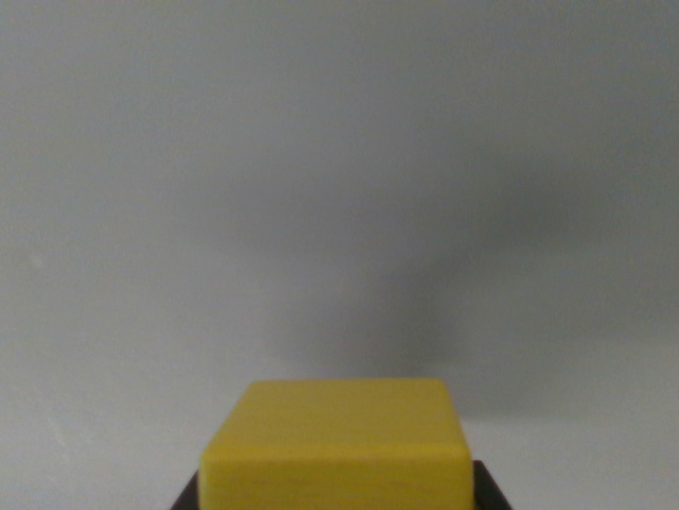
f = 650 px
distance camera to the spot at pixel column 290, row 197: 18.4 cm
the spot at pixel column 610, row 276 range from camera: 18.1 cm
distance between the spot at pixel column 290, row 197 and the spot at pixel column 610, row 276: 9.2 cm
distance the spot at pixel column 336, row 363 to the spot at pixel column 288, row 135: 6.7 cm
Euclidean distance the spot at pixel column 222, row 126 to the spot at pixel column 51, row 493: 12.3 cm
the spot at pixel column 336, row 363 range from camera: 19.0 cm
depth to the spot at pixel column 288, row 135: 18.2 cm
